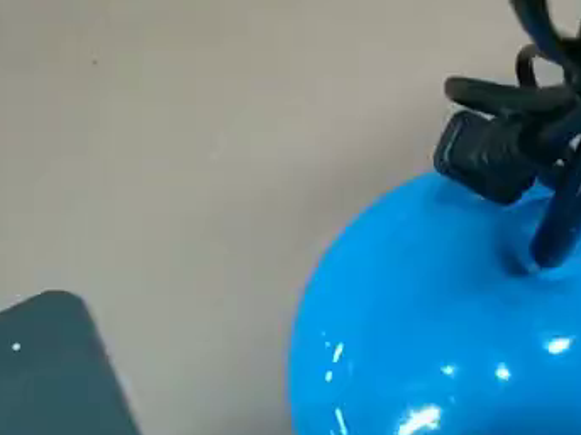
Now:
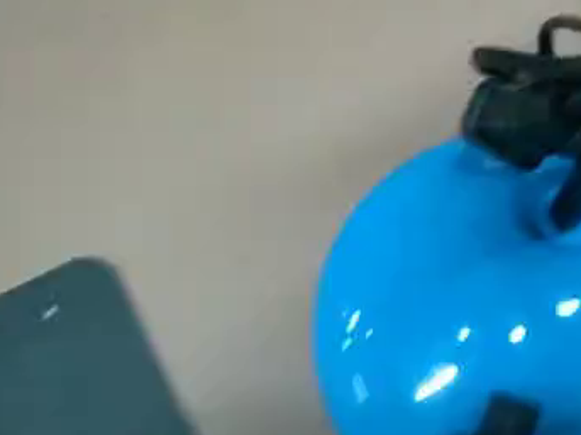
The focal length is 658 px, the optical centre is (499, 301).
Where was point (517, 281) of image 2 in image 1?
[500, 319]
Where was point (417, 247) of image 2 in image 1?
[396, 282]
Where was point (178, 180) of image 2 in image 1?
[157, 209]
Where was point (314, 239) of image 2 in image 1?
[292, 271]
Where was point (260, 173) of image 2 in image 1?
[239, 203]
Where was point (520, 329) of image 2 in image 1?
[503, 369]
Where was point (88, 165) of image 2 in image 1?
[67, 193]
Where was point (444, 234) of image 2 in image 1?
[425, 268]
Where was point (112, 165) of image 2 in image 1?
[91, 193]
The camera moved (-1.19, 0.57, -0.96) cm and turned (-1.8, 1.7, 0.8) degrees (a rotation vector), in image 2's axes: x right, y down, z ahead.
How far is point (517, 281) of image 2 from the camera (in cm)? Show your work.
In image 1: (500, 319)
Lens distortion: small
Corrected for the turn = (500, 319) rotated by (1.8, -1.7, -0.8) degrees = (481, 298)
Shift in x = 481 - 517 = -36 px
Pixels from centre = 481 - 499 = -18 px
Depth = (focal length * move right - pixels from centre * move ahead) / shift = (658 * (-1.19) - (-18) * (-0.96)) / (-36) = (-783.02 - 17.28) / (-36) = -800.3 / (-36) = 22.2 cm
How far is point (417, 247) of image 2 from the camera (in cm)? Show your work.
In image 1: (396, 282)
Lens distortion: small
Corrected for the turn = (396, 282) rotated by (1.8, -1.7, -0.8) degrees = (375, 263)
Shift in x = 375 - 417 = -42 px
Pixels from centre = 375 - 499 = -124 px
Depth = (focal length * move right - pixels from centre * move ahead) / shift = (658 * (-1.19) - (-124) * (-0.96)) / (-42) = (-783.02 - 119.04) / (-42) = -902.06 / (-42) = 21.5 cm
